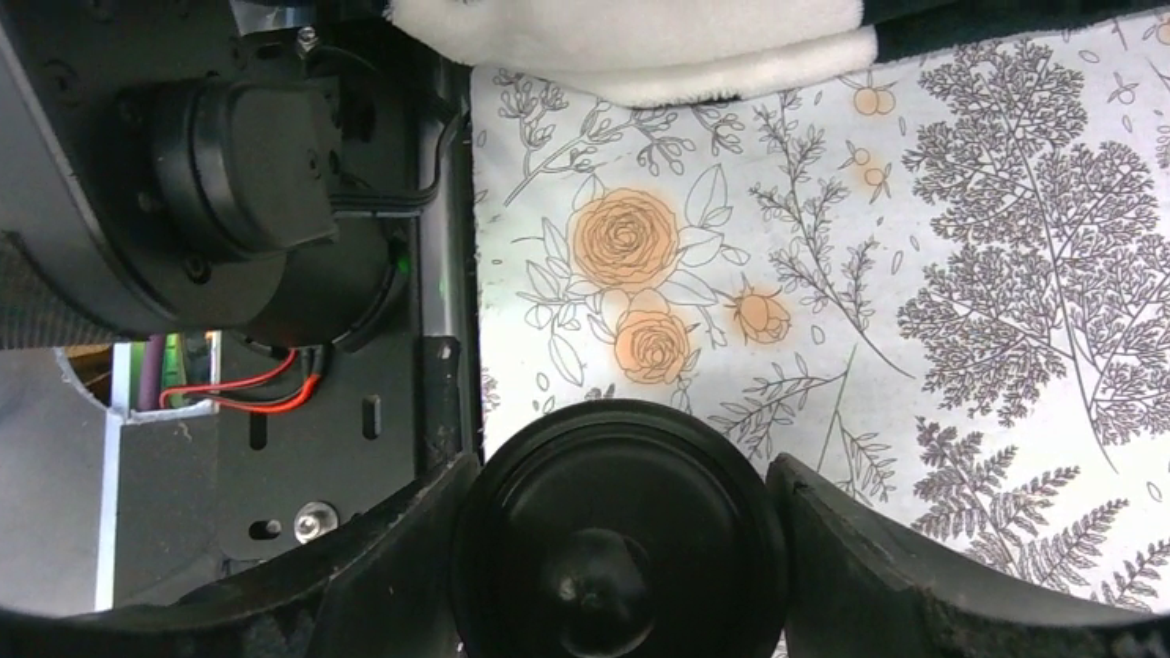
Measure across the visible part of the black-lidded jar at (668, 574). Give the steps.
Real size ≈ 5.8 cm
Edges: (452, 574), (786, 574)
Apparent size = 786 - 452 = 334 px
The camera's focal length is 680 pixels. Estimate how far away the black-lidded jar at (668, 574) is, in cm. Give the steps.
Distance = focal length · real size / apparent size = 680 · 5.8 / 334 = 11.8 cm
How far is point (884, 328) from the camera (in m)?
0.235
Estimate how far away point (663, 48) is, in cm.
22.3
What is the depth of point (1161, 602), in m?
0.215
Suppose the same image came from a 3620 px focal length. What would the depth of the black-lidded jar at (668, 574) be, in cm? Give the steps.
Distance = focal length · real size / apparent size = 3620 · 5.8 / 334 = 62.9 cm
